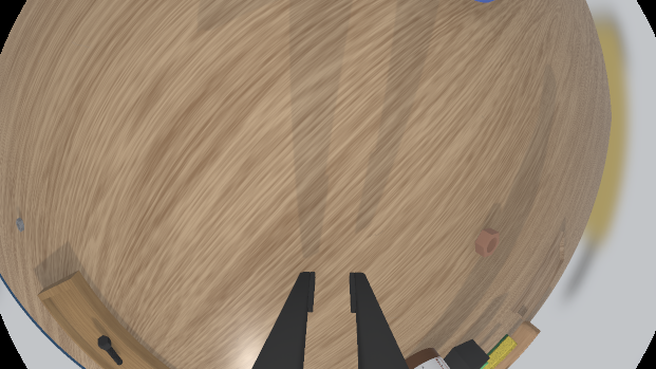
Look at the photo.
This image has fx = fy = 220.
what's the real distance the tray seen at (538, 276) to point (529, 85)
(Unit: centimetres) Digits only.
28
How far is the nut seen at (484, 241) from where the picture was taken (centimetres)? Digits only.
13
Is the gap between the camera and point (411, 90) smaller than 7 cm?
no
